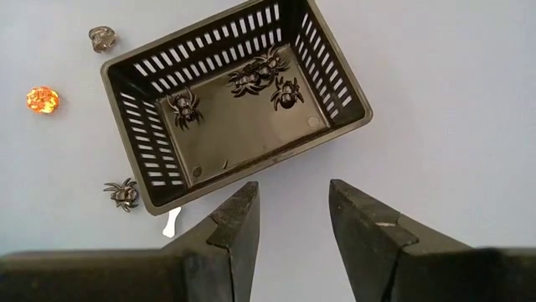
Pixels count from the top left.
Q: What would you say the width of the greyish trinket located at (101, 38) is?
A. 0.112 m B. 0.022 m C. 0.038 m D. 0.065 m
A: B
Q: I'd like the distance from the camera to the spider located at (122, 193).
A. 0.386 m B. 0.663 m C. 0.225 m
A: C
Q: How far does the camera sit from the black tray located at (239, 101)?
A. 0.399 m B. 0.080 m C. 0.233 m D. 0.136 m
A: C
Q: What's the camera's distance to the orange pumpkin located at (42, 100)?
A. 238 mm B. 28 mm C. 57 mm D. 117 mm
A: A
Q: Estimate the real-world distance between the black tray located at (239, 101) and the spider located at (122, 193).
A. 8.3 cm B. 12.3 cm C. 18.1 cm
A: B
